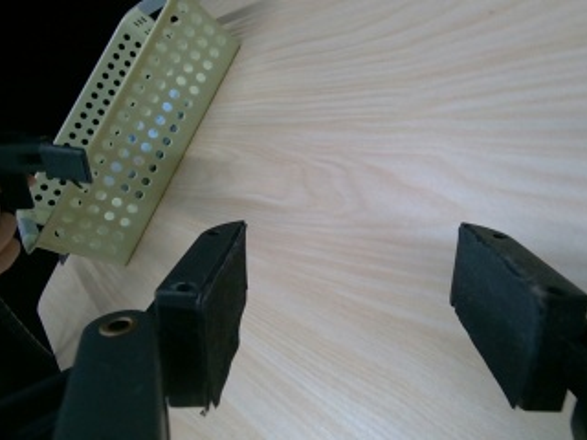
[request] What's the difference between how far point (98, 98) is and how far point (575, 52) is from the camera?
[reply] 0.37 m
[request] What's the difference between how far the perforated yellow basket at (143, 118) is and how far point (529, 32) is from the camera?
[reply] 0.20 m
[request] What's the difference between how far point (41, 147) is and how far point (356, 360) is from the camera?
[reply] 0.10 m
